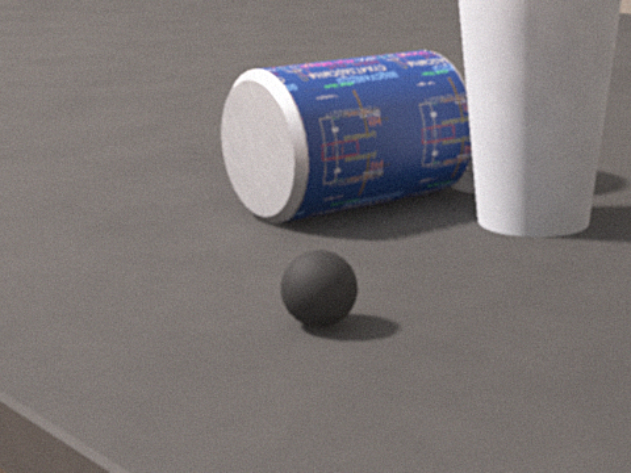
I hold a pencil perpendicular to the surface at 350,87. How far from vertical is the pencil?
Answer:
Around 40°.
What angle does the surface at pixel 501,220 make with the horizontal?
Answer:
Around 84°.
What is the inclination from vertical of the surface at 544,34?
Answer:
Around 6°.
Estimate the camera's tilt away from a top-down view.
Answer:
Around 74°.
